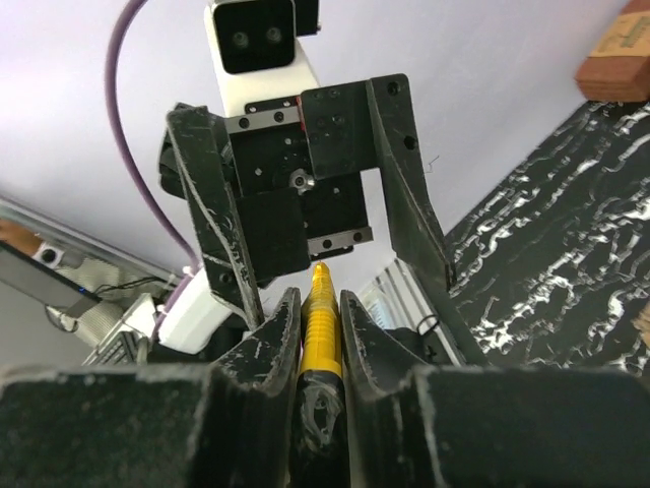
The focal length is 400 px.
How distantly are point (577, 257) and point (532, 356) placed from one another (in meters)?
0.154

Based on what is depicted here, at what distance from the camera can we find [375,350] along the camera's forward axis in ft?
0.288

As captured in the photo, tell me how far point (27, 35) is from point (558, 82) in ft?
2.713

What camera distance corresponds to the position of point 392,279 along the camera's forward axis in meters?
0.849

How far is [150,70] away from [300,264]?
0.501 m

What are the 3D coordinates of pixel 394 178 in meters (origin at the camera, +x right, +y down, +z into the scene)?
(0.033, -0.036, 0.203)

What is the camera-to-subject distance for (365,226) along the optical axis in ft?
0.835

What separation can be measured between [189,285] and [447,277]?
0.331m

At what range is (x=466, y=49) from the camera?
637 mm

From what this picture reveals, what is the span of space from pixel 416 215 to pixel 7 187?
0.731 meters

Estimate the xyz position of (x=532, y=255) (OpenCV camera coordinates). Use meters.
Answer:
(0.317, 0.011, 0.616)

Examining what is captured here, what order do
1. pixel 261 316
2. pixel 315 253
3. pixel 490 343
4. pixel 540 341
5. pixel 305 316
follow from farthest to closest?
pixel 490 343
pixel 540 341
pixel 315 253
pixel 261 316
pixel 305 316

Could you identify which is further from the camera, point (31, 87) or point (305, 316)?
point (31, 87)

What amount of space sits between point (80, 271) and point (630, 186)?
894 millimetres

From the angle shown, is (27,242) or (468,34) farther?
(27,242)

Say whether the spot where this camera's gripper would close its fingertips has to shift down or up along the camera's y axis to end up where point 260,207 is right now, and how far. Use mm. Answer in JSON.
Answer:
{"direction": "up", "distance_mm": 42}

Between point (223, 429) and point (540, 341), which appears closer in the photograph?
point (223, 429)

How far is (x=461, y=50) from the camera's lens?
2.091 ft

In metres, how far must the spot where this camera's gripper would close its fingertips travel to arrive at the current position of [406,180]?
0.081

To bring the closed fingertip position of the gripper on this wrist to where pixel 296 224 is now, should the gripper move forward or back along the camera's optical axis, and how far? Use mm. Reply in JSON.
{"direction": "forward", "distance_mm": 83}

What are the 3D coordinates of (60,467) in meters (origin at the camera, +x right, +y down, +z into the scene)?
(-0.020, 0.016, 0.029)

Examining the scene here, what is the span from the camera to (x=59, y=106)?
0.587 metres

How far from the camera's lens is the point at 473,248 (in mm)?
715

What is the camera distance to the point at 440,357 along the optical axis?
66.1 centimetres

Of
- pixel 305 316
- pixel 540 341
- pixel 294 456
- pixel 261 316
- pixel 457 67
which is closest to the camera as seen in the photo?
pixel 294 456

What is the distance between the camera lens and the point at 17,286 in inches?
26.50

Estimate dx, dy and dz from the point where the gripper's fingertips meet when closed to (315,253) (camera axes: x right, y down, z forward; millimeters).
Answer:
(-7, -16, 97)
